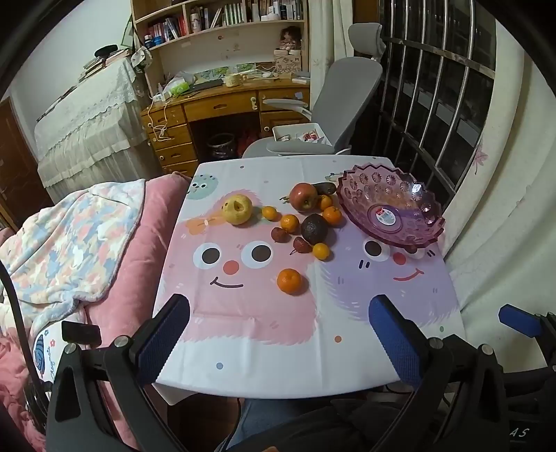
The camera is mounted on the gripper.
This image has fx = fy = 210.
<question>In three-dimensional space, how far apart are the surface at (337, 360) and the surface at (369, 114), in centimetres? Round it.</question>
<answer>Around 107 cm</answer>
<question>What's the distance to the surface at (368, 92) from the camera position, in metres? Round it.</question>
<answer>Around 0.54 m</answer>
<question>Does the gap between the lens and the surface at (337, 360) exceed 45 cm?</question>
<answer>Nope</answer>
